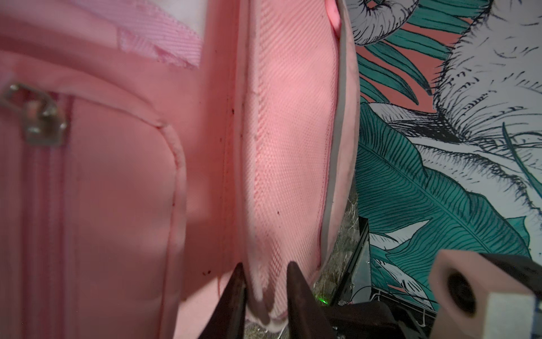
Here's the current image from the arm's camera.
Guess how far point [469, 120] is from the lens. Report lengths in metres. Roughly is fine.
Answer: 0.42 m
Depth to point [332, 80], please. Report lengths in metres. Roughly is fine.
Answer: 0.13 m
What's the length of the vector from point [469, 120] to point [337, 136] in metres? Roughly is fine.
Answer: 0.49 m
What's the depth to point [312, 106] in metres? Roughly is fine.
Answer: 0.11 m
